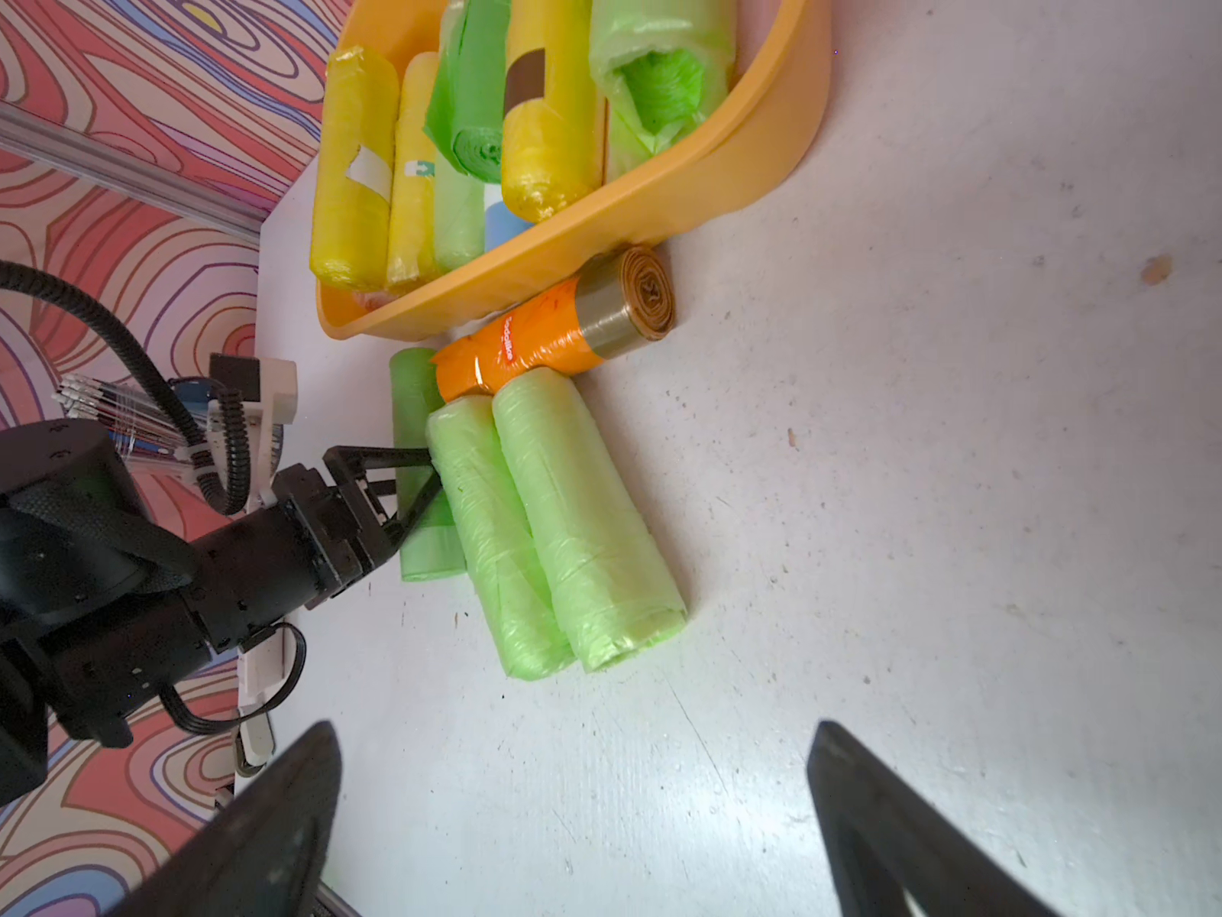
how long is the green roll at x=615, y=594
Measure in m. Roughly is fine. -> 0.14 m.
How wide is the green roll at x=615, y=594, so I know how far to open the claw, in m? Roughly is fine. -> 0.05 m.
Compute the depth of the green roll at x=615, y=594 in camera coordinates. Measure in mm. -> 219 mm.
